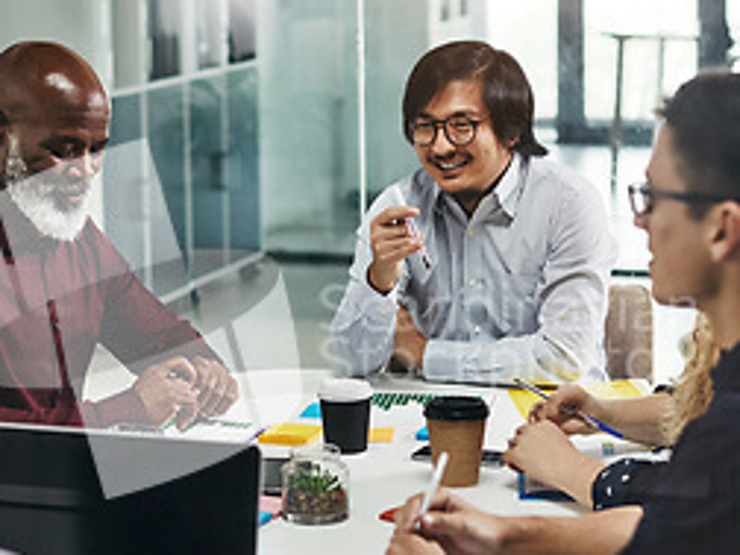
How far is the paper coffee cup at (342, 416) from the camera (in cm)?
243.0
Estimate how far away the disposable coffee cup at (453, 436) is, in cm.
229.5
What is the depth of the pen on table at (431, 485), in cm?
212.8
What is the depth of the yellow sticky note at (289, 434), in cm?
248.4
